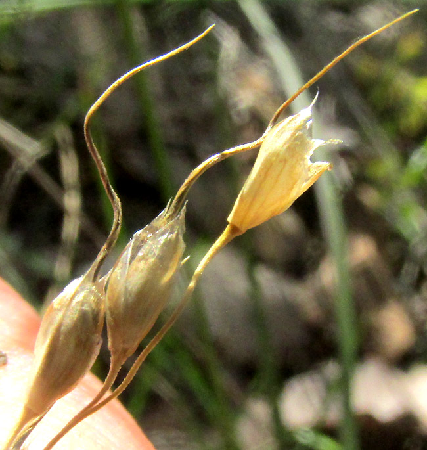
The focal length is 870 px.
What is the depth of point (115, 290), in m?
0.047
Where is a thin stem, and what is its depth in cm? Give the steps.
Pixel: (100, 161)
Edge pixels: (88, 275), (212, 25)
Size in pixels = √((212 − 88)² + (275 − 25)²) = 279 px
Actual size ≈ 1.5 cm
Distance = focal length × actual size ÷ size in pixels = 870 × 1.5 ÷ 279 = 4.7 cm
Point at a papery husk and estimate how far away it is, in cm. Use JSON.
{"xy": [142, 282], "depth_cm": 4.7}
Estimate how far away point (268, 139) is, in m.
0.048
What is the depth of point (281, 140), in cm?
4.8
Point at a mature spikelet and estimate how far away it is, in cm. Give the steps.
Pixel: (62, 349)
Edge pixels: (8, 447), (92, 283)
Size in pixels = √((92 − 8)² + (447 − 283)²) = 184 px
Actual size ≈ 1.0 cm
Distance = focal length × actual size ÷ size in pixels = 870 × 1.0 ÷ 184 = 4.7 cm
